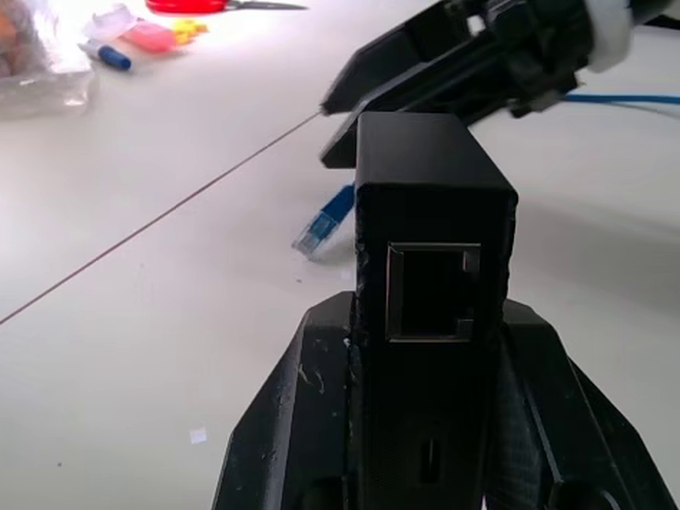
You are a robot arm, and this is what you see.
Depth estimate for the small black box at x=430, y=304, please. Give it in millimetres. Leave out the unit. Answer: 76
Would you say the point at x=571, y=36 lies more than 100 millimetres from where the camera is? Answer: yes
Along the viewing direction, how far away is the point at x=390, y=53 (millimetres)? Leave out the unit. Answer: 244
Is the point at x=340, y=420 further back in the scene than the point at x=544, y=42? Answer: no
